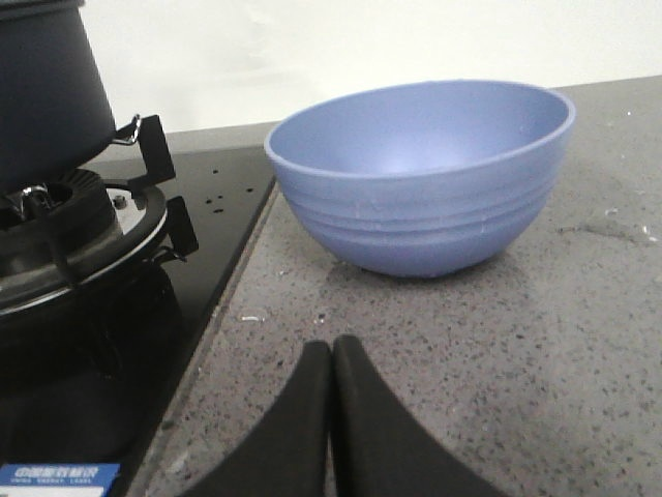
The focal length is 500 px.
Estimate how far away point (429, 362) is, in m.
0.207
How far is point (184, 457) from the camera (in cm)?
18.4
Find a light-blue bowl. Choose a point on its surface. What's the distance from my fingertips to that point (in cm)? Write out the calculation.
Where the fingertips would meet: at (338, 375), depth ≈ 11.7 cm
Light-blue bowl: at (415, 180), depth ≈ 18.9 cm
Ahead = object depth − fingertip depth = 18.9 − 11.7 = 7.2 cm
Right of the fingertips ≈ 2.9 cm
Down from the fingertips ≈ -5.3 cm
Total distance = √(ahead² + right² + down²) = √(7.2² + 2.9² + (-5.3)²) = 9.4 cm
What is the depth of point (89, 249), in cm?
31.1
